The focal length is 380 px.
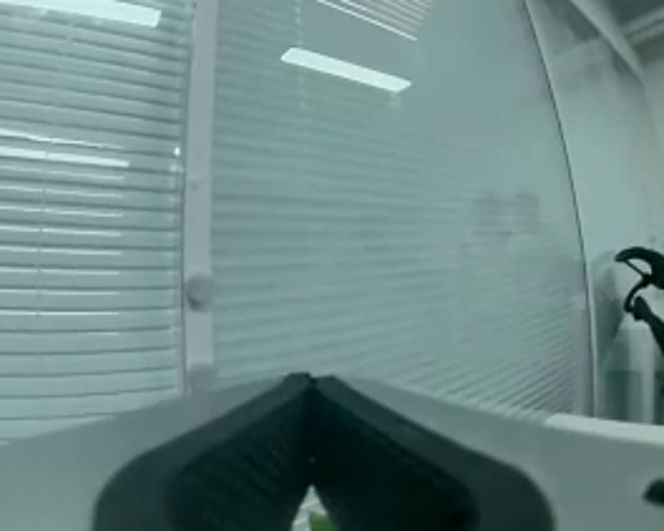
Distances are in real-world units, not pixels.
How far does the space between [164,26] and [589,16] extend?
2.34 m

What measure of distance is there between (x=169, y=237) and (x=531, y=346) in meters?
0.81

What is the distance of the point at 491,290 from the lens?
75.3cm

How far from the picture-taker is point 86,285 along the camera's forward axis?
0.36 m

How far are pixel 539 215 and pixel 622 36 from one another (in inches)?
102.69

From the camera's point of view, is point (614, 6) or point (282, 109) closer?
point (282, 109)

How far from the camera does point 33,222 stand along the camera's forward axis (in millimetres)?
329

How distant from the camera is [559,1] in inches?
51.89

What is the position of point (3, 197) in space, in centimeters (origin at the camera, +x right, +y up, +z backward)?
(-33.6, 5.5, -31.1)

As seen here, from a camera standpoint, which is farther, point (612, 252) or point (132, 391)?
point (612, 252)

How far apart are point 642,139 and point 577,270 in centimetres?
168.0

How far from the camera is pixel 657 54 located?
2348 mm

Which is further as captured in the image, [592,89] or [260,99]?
[592,89]

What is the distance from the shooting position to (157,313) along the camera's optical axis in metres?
0.40

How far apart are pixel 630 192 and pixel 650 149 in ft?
3.13

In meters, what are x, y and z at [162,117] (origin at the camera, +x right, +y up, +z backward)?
(-0.205, 0.172, -0.405)

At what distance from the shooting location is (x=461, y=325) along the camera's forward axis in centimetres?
69.3

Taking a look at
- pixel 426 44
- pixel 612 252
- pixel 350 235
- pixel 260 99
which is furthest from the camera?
pixel 612 252

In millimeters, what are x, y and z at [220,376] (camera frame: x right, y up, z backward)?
(-131, -134, -443)

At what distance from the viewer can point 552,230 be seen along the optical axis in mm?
938

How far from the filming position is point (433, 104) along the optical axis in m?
0.69

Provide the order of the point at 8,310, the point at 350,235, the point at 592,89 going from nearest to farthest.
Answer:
the point at 8,310 → the point at 350,235 → the point at 592,89

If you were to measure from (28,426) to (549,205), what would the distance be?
1137mm
